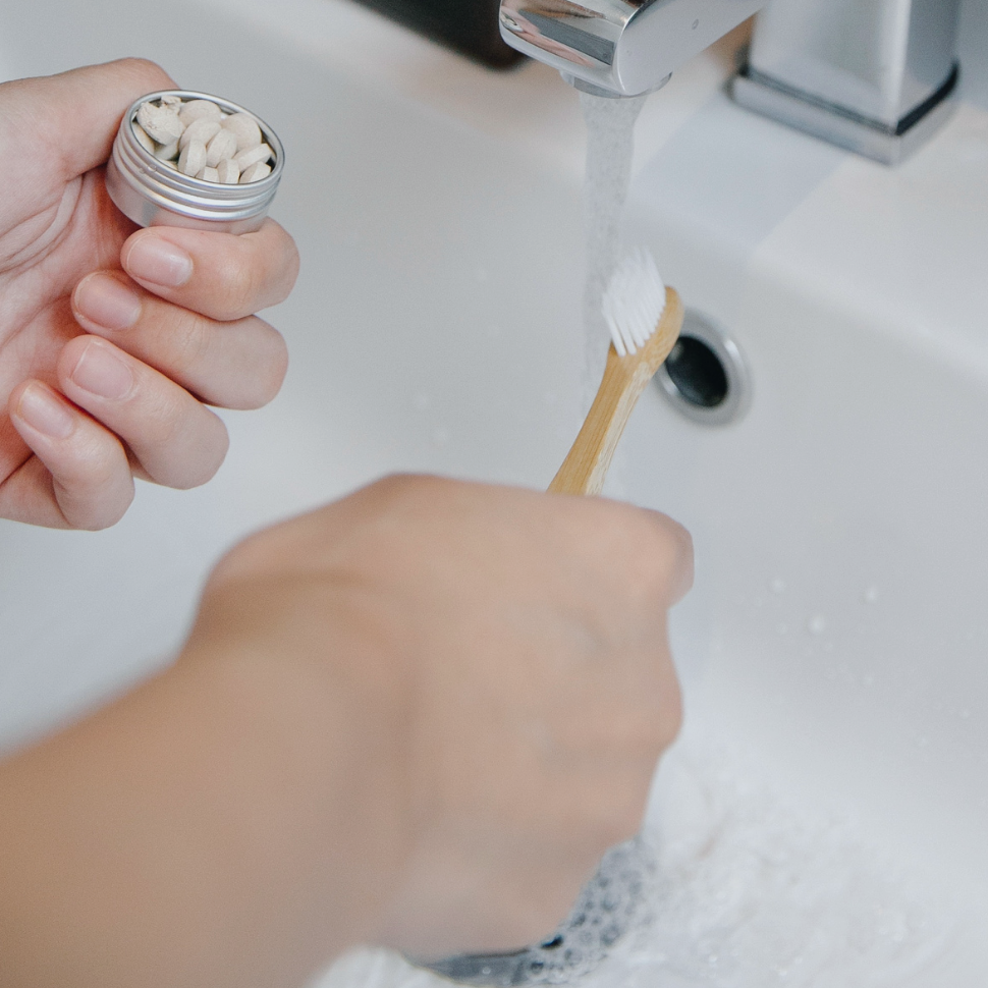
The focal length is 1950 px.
the faucet base plate at (843, 119) distance from lens (m) = 0.537
breadth of the bamboo toothbrush at (624, 368) (m) = 0.011
the silver metal tin at (184, 193) camera depth (m) = 0.462
the silver metal tin at (184, 193) width across (m) = 0.040
